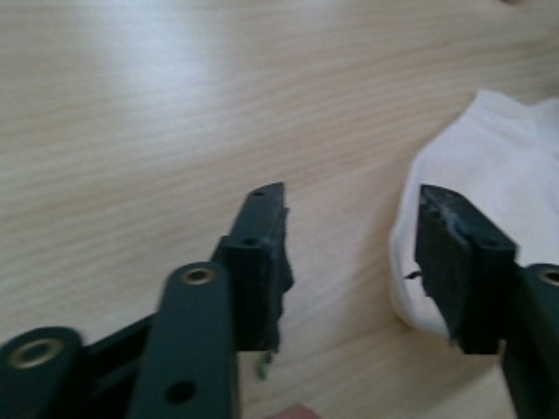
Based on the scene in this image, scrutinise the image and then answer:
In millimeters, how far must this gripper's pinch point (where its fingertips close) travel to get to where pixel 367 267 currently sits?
32

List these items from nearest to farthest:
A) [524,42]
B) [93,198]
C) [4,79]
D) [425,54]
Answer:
1. [93,198]
2. [4,79]
3. [425,54]
4. [524,42]

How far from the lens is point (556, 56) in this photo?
0.268 meters

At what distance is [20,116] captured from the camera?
0.518ft

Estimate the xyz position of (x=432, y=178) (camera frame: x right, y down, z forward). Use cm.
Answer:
(6.9, -1.4, 16.6)

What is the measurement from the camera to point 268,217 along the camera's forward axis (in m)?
0.087

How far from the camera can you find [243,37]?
8.46 inches

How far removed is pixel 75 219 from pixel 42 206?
0.012 m

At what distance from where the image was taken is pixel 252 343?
3.13 inches

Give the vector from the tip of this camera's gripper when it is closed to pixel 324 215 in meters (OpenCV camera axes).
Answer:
(-0.002, -0.005, 0.037)

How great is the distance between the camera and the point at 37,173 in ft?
0.469

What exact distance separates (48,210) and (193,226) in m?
0.048

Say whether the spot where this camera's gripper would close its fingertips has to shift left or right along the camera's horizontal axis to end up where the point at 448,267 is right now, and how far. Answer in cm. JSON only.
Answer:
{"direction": "right", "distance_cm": 1.7}

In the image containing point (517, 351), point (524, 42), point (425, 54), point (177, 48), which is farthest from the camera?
point (524, 42)

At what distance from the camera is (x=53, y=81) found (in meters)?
0.172

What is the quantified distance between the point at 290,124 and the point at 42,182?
0.100 meters

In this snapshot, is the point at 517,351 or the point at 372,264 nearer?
the point at 517,351

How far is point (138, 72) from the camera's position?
184 mm

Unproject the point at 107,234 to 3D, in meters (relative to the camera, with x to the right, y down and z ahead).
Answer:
(-0.057, 0.008, 0.132)

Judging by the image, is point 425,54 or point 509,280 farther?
point 425,54

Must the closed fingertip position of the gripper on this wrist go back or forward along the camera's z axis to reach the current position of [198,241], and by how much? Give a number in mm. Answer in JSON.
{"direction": "forward", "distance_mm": 23}

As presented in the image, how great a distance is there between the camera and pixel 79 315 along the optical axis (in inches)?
4.57

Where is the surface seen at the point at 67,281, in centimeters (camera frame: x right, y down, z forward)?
(-6.4, 2.2, 12.1)

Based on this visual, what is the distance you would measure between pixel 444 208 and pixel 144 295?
92 millimetres

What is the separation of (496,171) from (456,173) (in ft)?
0.073

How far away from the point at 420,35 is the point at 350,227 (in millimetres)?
176

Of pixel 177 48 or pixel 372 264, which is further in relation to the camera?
pixel 177 48
